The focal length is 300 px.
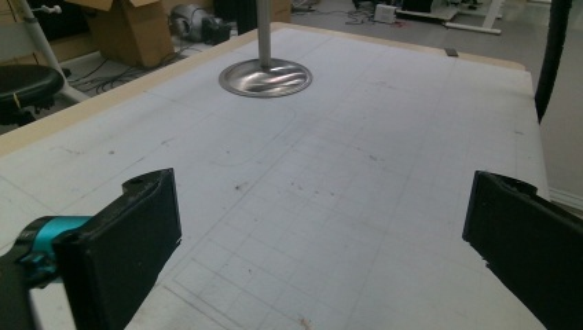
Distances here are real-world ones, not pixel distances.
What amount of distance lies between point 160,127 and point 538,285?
1.243 feet

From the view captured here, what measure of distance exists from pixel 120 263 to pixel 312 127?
324 millimetres

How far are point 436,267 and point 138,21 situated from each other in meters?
2.233

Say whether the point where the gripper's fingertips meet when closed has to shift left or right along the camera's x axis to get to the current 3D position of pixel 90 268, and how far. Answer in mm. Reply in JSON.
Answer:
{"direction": "left", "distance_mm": 46}

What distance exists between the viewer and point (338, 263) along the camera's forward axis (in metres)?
0.226

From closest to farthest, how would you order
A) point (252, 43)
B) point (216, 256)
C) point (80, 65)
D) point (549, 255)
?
point (549, 255) → point (216, 256) → point (252, 43) → point (80, 65)

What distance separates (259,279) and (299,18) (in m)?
3.355

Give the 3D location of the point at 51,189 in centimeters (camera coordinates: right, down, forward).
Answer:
(-22.8, 2.3, 28.2)

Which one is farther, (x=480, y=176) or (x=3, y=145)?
(x=3, y=145)

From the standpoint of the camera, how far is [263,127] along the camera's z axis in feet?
1.216

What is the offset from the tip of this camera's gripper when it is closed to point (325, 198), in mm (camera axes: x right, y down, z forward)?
(22, 24, 164)

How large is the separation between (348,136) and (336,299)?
0.200 m

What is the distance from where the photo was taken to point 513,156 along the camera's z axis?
332 mm

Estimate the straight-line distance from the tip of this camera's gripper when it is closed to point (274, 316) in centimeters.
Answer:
12.5

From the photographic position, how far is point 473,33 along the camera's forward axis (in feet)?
9.324

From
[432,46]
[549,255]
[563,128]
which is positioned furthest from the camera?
[432,46]

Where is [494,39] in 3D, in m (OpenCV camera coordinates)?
(1.870, -1.161, 2.730)

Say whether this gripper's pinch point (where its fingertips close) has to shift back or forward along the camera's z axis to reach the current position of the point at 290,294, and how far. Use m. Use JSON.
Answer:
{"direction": "forward", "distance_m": 0.093}

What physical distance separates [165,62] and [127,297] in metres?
2.372

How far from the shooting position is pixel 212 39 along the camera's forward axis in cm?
239.4

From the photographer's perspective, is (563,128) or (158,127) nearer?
(158,127)

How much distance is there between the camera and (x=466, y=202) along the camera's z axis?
0.904 ft

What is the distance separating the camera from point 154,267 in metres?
0.075

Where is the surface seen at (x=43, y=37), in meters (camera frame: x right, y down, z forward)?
(-1.327, -0.680, 1.584)

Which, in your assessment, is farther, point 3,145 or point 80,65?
point 80,65

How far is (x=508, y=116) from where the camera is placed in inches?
15.81

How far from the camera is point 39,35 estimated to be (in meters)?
1.571
